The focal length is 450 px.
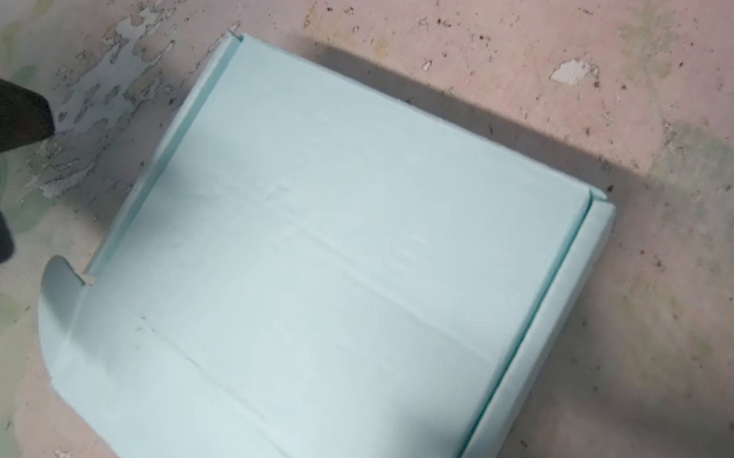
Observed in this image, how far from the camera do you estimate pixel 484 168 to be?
132 millimetres

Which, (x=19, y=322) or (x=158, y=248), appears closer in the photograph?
(x=158, y=248)

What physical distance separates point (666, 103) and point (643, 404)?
100mm

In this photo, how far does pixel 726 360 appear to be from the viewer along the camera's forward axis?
120mm

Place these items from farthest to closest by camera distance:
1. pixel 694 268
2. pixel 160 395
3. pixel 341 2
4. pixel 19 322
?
pixel 19 322 → pixel 341 2 → pixel 160 395 → pixel 694 268

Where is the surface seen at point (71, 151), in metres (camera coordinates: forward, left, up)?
(0.287, 0.153, 0.037)

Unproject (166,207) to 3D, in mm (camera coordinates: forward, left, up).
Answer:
(180, 68, 6)

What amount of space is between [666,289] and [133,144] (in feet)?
0.85

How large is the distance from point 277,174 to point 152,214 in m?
0.05

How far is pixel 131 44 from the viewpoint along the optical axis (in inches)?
11.47

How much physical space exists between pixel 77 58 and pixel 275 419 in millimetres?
260

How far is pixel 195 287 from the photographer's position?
0.16 meters

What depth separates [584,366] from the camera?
0.454 feet

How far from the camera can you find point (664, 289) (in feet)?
0.44

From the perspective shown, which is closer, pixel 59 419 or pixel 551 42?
pixel 551 42

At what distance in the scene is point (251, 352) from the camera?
147 mm

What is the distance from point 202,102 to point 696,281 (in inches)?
7.24

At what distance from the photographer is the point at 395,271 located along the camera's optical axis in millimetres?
134

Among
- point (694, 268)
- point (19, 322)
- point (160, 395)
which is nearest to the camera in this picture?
point (694, 268)

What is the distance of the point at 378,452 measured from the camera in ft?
0.40

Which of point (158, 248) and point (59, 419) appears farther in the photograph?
point (59, 419)

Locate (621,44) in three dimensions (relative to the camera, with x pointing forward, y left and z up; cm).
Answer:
(16.4, -9.8, 6.7)

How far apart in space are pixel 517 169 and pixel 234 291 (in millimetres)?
96
